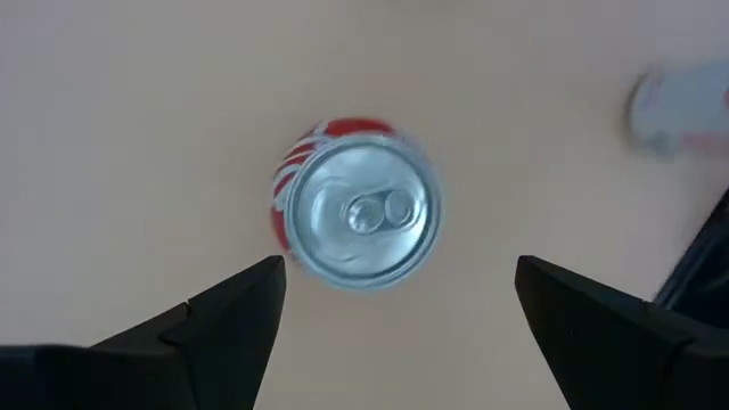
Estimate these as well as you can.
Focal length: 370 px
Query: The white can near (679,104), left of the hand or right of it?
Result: Right for the white can near (679,104).
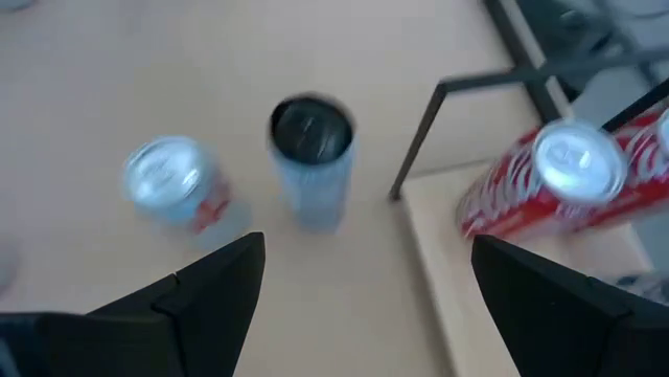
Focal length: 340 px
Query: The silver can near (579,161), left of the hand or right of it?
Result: Right for the silver can near (579,161).
